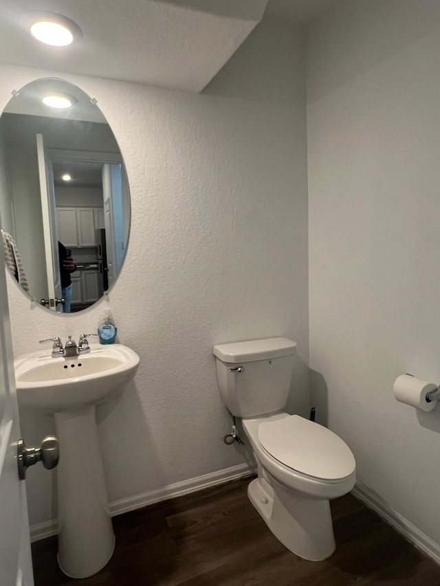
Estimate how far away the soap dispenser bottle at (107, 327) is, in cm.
168.9
